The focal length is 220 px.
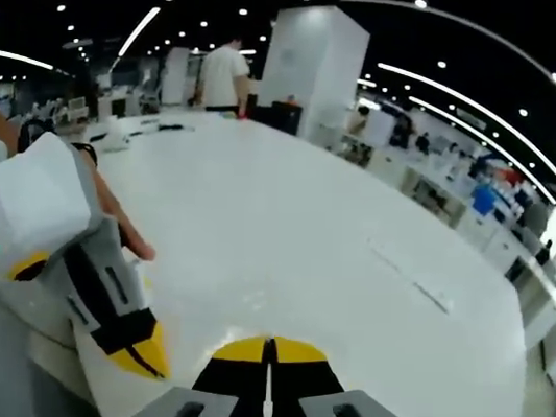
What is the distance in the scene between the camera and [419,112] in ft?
13.21

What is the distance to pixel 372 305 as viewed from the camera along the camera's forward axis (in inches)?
13.21

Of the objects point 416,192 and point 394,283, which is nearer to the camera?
point 394,283

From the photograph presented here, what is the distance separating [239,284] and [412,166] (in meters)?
2.15

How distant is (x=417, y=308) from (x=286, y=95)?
2547mm

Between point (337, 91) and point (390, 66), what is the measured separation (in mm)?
3152

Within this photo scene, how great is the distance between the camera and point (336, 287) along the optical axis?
14.05 inches

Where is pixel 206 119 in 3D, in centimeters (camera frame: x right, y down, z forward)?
(-45.0, -57.6, 128.3)

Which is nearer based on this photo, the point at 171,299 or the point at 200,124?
the point at 171,299

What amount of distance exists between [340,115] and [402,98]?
128.36 inches

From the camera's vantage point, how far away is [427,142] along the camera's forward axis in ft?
12.90

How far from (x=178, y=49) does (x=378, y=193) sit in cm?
543.7

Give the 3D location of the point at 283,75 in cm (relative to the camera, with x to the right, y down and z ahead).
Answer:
(8.1, -160.4, 232.5)

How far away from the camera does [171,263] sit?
31.5cm

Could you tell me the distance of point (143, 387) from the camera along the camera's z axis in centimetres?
14.8

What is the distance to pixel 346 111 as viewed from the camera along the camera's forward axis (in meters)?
2.20

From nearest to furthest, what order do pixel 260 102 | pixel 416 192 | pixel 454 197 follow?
pixel 454 197, pixel 260 102, pixel 416 192

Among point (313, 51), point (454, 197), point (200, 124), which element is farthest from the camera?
point (313, 51)

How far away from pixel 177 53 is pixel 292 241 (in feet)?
18.18

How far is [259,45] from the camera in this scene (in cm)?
408.9

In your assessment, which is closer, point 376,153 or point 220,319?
point 220,319

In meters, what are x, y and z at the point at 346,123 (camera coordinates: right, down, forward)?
(0.754, -0.932, 2.217)

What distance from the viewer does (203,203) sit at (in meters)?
0.48
